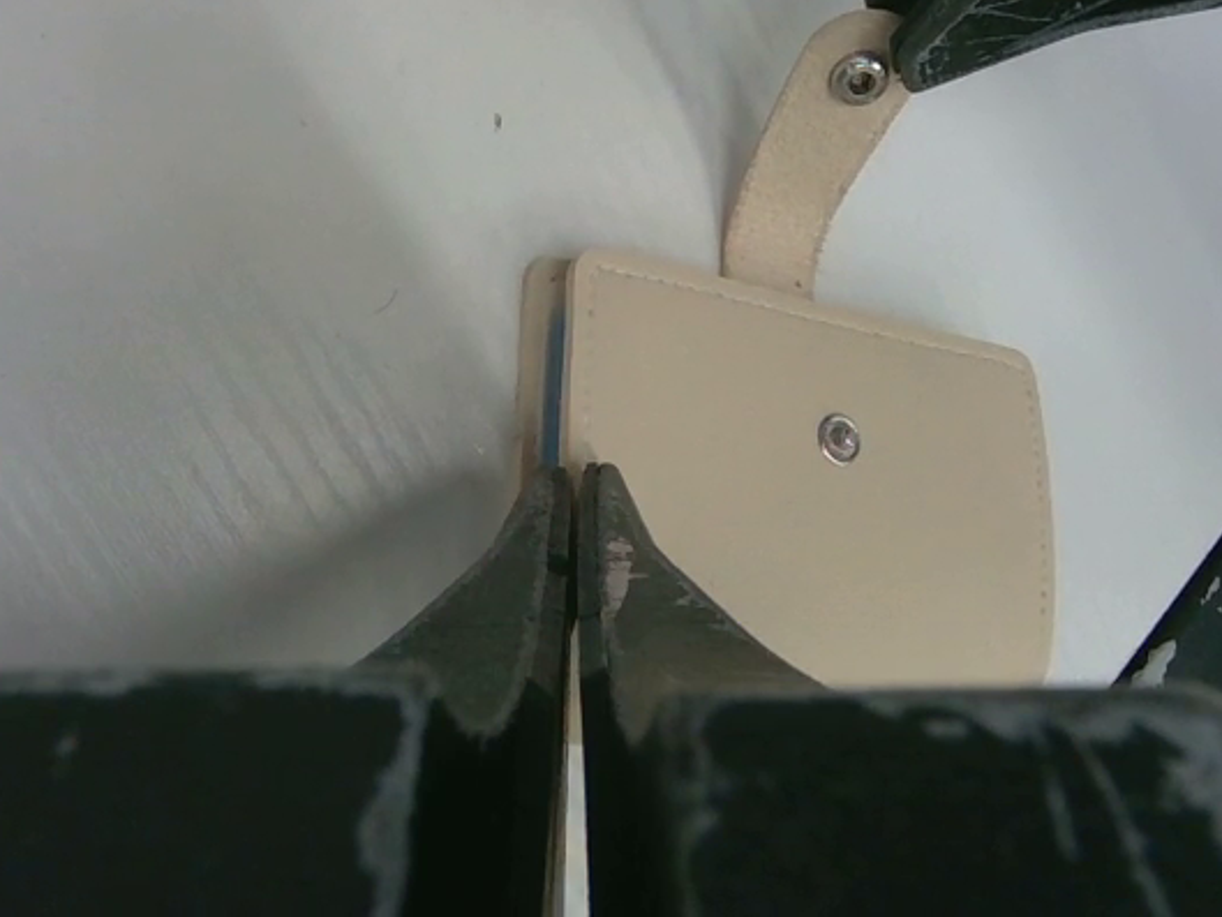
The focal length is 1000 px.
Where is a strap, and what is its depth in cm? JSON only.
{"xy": [837, 107], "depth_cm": 17.6}
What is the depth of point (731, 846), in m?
0.030
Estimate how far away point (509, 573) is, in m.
0.100
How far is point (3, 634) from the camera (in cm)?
12.2
